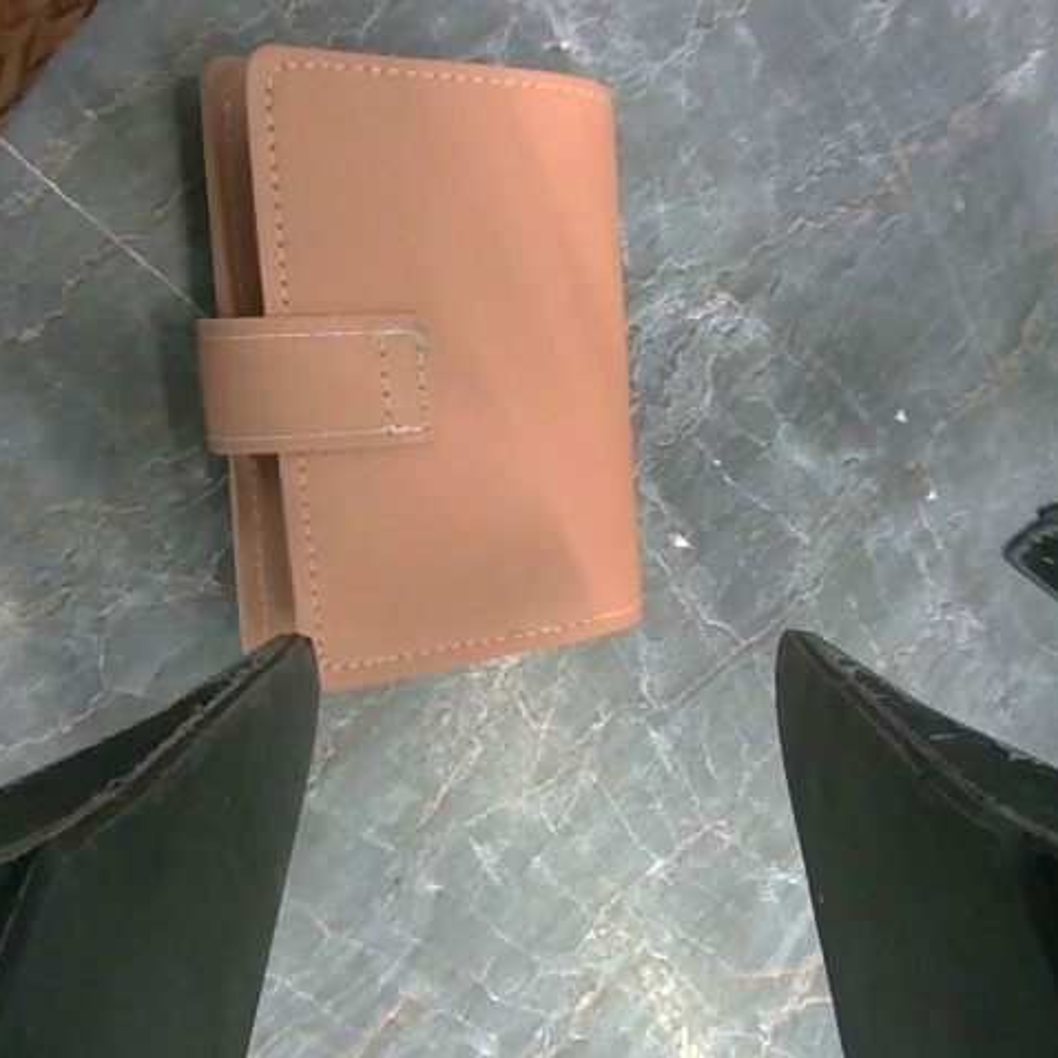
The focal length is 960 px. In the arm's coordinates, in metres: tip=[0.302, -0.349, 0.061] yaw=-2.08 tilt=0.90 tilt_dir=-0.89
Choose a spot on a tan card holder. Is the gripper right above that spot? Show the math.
Tan card holder: at (454, 443)
Where the gripper would land: (477, 625)
Error right in the picture: about -0.005 m
Error up in the picture: about 0.033 m
Picture right, in the arm's axes = (cos(yaw), sin(yaw)) = (cos(-2.08), sin(-2.08)) = (-0.487, -0.873)
Picture up, in the arm's axes = (-sin(yaw), cos(yaw)) = (0.873, -0.487)
Move = error right * picture right + error up * picture up = -0.005 * (-0.487, -0.873) + 0.033 * (0.873, -0.487) = (0.031, -0.012) m
Target = tip + move = (0.302, -0.349) + (0.031, -0.012) = (0.333, -0.361) m
Distance to move = sqrt(0.031^2 + (-0.012)^2) = 0.033 m
Lined up (within 0.02 m)? 0.033 >= 0.02, so no
